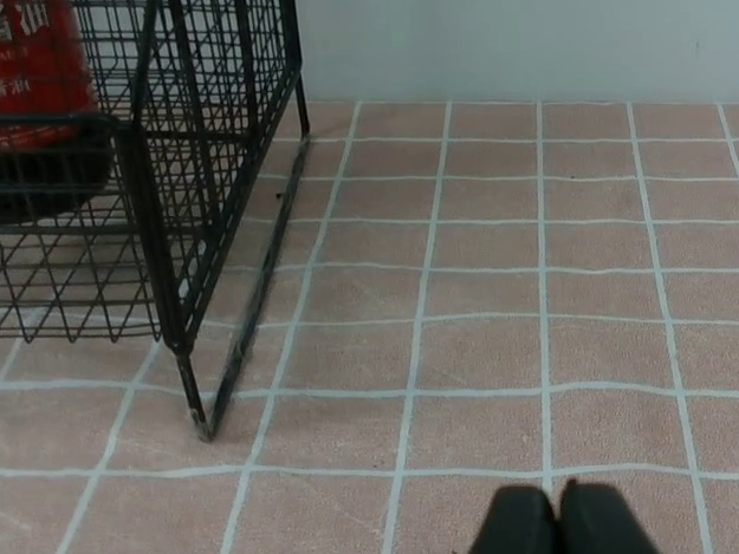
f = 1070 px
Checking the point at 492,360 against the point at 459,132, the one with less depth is the point at 492,360.
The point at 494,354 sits 42 cm from the camera.
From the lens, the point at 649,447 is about 37 cm away.
